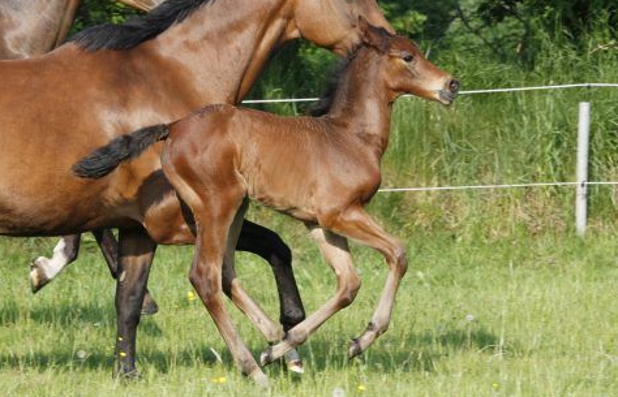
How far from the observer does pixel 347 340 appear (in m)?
18.2

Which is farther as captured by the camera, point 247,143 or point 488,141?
point 488,141

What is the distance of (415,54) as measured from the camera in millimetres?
15747

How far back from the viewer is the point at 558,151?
2860 cm

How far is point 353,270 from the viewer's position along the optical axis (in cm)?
1509

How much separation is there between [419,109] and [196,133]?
15.2 metres

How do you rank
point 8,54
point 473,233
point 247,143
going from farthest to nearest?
point 473,233 > point 8,54 > point 247,143

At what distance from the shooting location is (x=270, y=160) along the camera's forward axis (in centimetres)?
1499

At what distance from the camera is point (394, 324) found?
19.2m

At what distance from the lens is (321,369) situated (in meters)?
16.3

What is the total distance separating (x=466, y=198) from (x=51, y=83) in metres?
13.4

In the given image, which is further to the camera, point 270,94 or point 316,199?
point 270,94

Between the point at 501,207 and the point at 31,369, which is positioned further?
the point at 501,207

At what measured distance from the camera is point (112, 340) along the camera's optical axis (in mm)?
18530

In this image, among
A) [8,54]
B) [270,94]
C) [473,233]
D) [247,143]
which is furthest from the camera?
[270,94]

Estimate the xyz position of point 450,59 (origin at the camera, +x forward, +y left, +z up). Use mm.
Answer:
(33402, -1546, 1525)

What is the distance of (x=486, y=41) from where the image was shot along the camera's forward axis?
126 ft

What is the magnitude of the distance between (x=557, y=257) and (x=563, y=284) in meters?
3.46

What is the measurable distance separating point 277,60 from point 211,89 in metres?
18.3

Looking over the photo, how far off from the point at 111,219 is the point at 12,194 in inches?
31.9

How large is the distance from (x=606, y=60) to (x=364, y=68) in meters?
16.3

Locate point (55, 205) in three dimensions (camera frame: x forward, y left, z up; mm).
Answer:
(15162, 1263, -33)

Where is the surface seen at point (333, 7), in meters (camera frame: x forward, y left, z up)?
(16.16, -0.13, 1.02)
